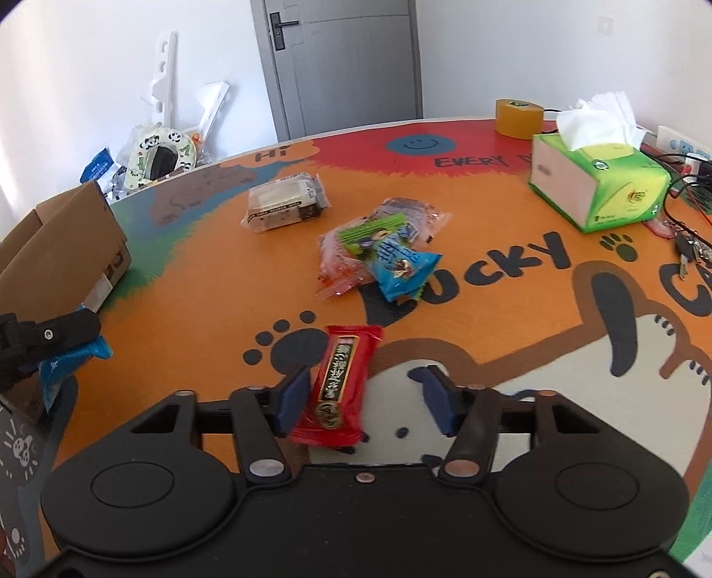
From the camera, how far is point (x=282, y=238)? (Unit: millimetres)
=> 284
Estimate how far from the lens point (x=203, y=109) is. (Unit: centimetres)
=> 147.7
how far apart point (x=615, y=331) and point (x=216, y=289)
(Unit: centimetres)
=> 29.1
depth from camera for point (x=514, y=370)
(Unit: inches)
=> 6.6
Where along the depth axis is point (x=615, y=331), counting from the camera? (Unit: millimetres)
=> 172
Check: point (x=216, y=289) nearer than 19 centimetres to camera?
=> no
